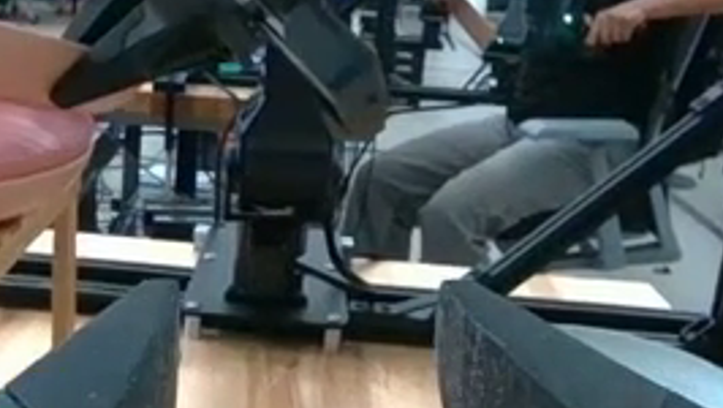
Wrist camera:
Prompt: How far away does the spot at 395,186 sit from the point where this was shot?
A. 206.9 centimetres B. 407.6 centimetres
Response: A. 206.9 centimetres

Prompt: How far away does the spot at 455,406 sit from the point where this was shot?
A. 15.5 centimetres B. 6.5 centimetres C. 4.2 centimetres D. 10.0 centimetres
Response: D. 10.0 centimetres

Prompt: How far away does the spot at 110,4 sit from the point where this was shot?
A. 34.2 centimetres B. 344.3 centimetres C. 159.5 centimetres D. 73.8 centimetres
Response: A. 34.2 centimetres

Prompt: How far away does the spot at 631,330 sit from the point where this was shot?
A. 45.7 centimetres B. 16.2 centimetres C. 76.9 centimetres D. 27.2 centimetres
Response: C. 76.9 centimetres

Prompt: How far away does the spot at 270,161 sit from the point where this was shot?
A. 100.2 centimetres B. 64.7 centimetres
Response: B. 64.7 centimetres

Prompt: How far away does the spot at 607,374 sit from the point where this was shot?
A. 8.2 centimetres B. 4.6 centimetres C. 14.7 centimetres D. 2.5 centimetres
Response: A. 8.2 centimetres

